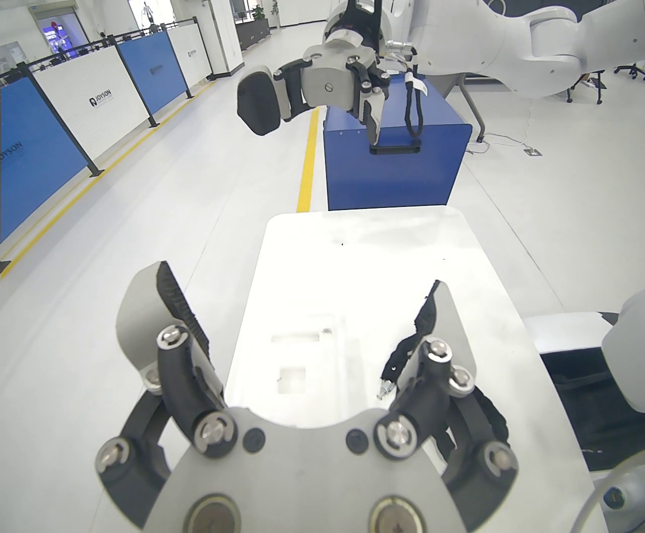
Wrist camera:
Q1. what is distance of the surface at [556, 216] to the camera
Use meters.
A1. 1.517

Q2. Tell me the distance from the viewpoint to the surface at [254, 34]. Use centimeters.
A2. 548.1

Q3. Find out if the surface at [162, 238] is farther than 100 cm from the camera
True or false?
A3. True.

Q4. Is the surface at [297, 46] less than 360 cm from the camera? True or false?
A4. False.

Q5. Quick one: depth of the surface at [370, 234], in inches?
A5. 27.4

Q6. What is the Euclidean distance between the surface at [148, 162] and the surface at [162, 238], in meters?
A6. 1.598

